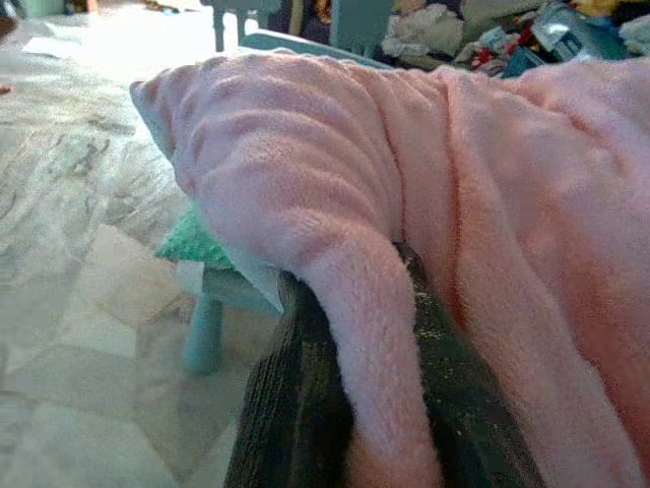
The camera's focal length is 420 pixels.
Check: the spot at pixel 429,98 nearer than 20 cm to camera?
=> Yes.
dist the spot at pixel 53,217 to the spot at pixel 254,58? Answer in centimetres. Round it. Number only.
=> 111
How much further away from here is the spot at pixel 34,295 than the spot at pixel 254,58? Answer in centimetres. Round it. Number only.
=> 73
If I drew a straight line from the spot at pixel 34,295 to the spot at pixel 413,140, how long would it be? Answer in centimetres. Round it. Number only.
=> 99
